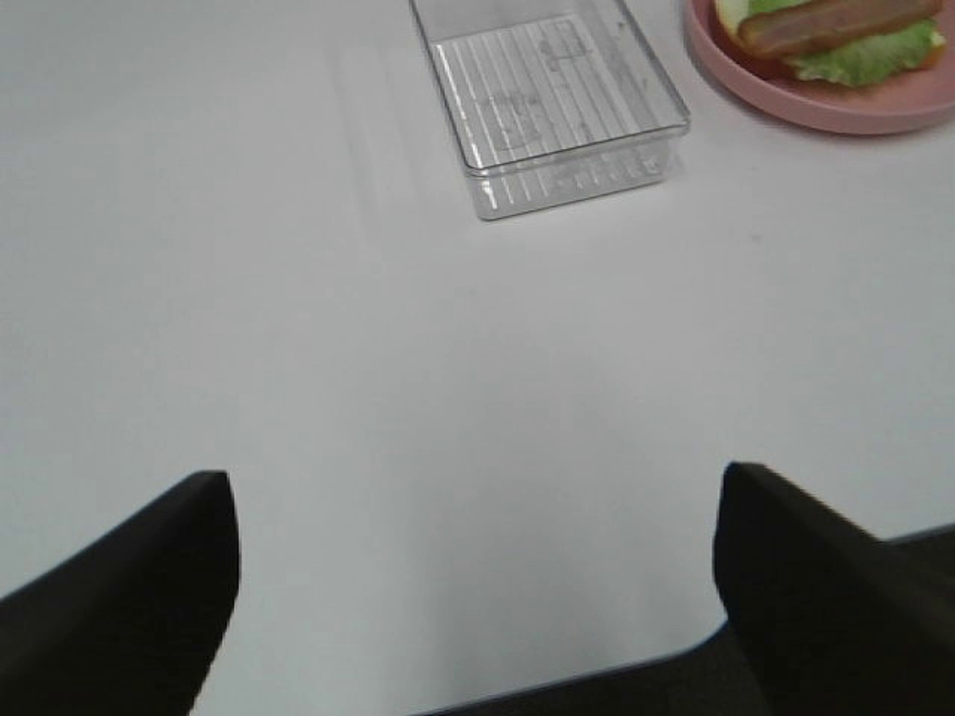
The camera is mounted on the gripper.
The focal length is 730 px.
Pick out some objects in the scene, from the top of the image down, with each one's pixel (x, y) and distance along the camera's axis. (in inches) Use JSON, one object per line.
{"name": "green lettuce", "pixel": [870, 60], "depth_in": 18.4}
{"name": "pink plate", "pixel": [912, 100], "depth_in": 18.6}
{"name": "clear plastic tray", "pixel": [548, 103], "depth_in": 19.8}

